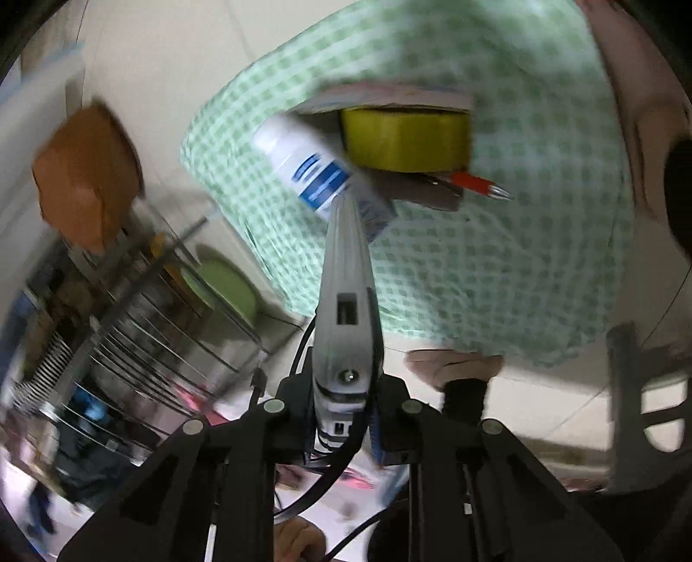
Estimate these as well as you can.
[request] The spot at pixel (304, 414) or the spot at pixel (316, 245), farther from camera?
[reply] the spot at pixel (316, 245)
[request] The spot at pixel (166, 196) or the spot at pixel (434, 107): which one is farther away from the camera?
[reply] the spot at pixel (166, 196)
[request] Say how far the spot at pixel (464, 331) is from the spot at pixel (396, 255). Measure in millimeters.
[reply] 192mm
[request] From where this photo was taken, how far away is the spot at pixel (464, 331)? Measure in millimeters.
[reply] 442mm
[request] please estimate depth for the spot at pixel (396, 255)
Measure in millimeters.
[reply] 399mm
